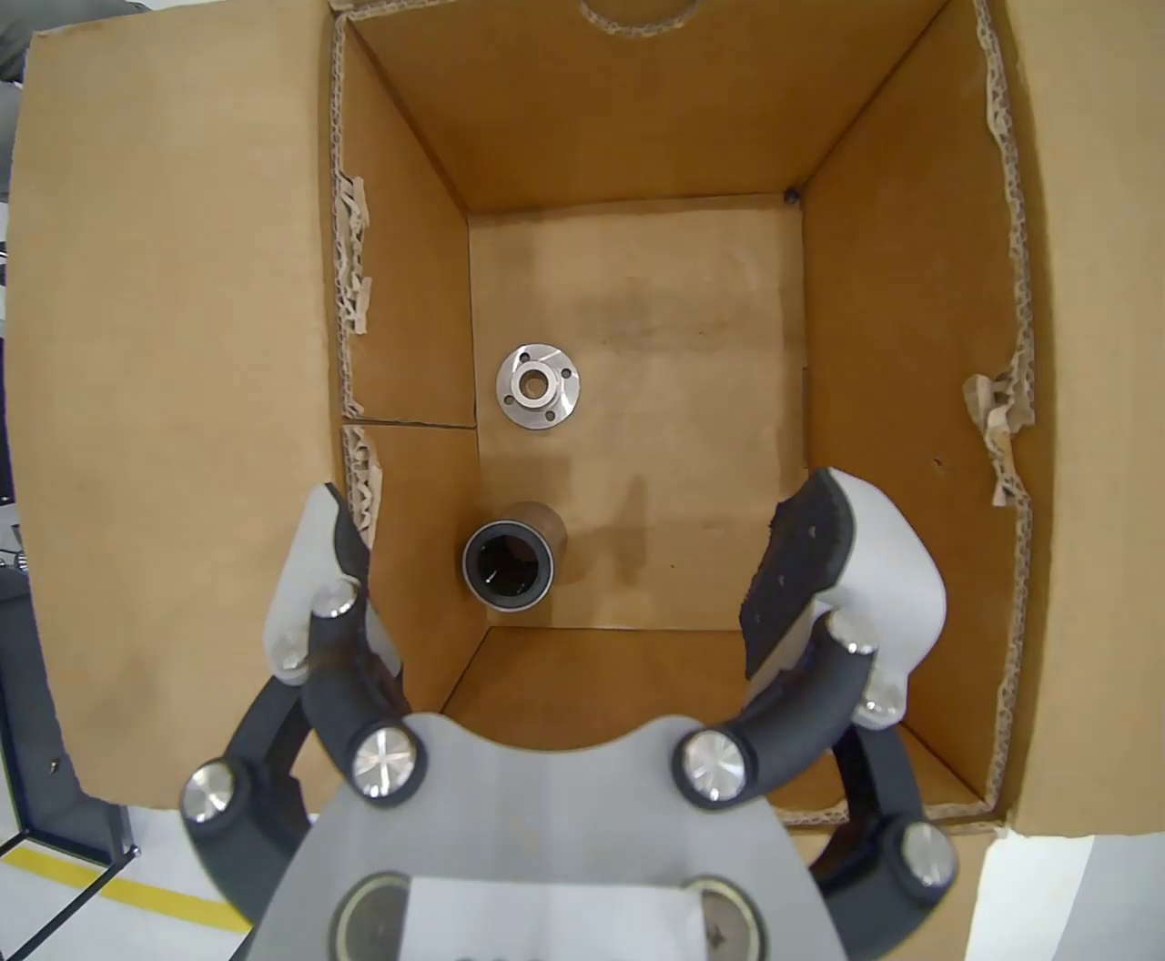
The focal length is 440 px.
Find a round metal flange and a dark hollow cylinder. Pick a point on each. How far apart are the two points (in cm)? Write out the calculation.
Round metal flange: pixel (536, 385), depth: about 29.3 cm
Dark hollow cylinder: pixel (510, 567), depth: about 25.8 cm
Offset in the image plane: about 11.4 cm
Depth offset = 29.3 - 25.8 = 3.5 cm
Distance = sqrt(offset in the image plane^2 + depth offset^2) = sqrt(11.4^2 + 3.5^2) = 11.9 cm
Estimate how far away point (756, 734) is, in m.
0.061
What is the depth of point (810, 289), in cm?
26.1
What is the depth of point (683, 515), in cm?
29.0
